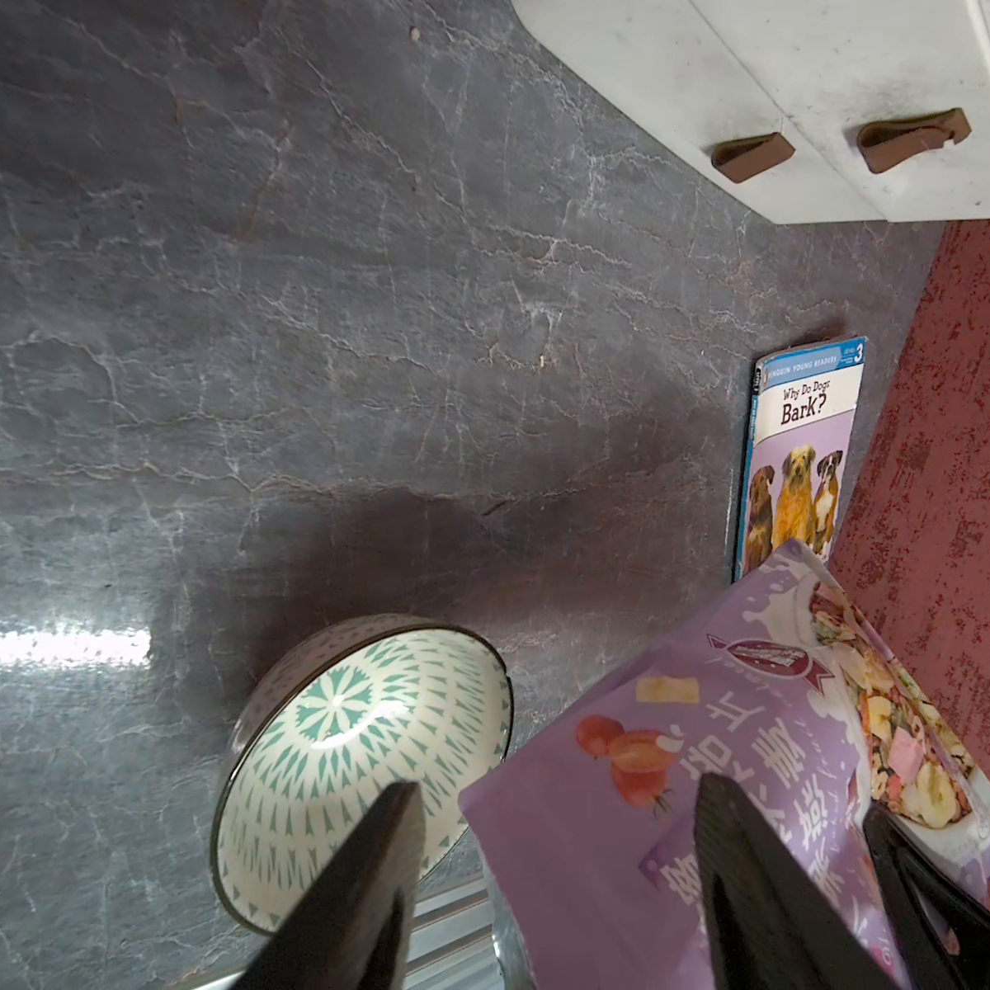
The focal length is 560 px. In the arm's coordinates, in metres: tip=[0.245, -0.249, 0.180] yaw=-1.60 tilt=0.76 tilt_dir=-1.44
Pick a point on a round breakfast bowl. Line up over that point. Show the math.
Round breakfast bowl: at (381, 703)
Going straight down, the gripper lands at: (254, 512)
Error right in the picture ≈ 0.033 m
Error up in the picture ≈ -0.096 m
Picture right, in the arm's axes = (cos(yaw), sin(yaw)) = (cos(-1.60), sin(-1.60)) = (-0.029, -1.000)
Picture up, in the arm's axes = (-sin(yaw), cos(yaw)) = (1.000, -0.029)
Move = error right · picture right + error up · picture up = 0.033 · (-0.029, -1.000) + (-0.096) · (1.000, -0.029) = (-0.097, -0.030) m
Goal = tip + move = (0.245, -0.249) + (-0.097, -0.030) = (0.148, -0.279) m
Distance to move = √((-0.097)² + (-0.030)²) = 0.102 m
Lined up to begin with (within 0.02 m)? 0.102 ≥ 0.02, so no
